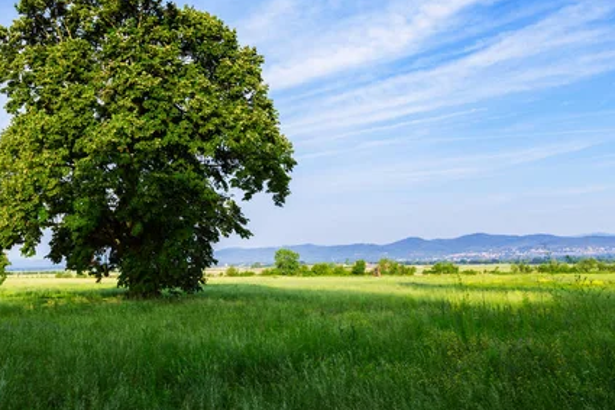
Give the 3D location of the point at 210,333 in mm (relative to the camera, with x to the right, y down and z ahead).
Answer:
(-2268, 2970, 10934)

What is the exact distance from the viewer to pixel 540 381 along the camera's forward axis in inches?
247

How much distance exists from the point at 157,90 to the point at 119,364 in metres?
14.8

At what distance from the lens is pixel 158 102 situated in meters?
20.2

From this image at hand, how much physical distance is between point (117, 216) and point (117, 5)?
408 inches

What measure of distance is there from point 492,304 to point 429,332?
4.91 m

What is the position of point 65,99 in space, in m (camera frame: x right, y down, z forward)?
(-10.90, -4.76, 20.15)

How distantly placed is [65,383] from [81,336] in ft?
13.5

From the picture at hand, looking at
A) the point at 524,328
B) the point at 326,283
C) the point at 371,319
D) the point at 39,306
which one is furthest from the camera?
the point at 326,283

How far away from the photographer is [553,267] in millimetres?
13996

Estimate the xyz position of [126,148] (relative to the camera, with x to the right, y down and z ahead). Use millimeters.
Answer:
(-7990, -2488, 20070)

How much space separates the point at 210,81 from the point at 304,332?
16.0 meters

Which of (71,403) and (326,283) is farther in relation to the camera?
(326,283)

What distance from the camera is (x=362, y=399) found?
5.73 meters

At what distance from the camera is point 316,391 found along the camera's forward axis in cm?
611

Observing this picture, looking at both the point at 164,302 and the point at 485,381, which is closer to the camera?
the point at 485,381

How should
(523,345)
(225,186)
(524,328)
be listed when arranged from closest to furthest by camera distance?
(523,345)
(524,328)
(225,186)

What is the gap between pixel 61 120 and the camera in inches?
770

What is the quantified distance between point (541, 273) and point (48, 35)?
80.3 ft

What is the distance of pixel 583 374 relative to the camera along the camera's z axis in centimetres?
653

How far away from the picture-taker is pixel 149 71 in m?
20.9

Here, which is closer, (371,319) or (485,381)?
(485,381)

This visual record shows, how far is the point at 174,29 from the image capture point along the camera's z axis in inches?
904
